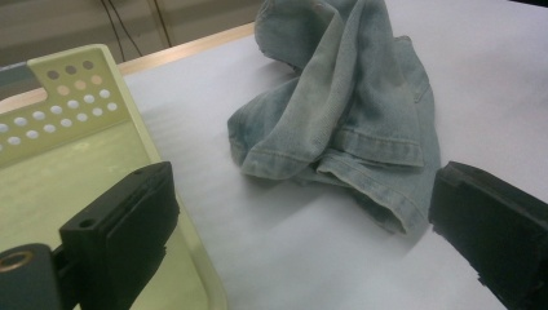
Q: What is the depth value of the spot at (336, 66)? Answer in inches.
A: 8.4 in.
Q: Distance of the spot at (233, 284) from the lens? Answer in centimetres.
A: 18.1 cm.
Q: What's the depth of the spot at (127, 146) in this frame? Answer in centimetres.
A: 27.7 cm.
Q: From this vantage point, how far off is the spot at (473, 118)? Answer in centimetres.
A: 28.3 cm.
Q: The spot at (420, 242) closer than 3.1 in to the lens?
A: No.
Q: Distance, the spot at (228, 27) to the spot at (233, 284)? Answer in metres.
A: 1.591 m.
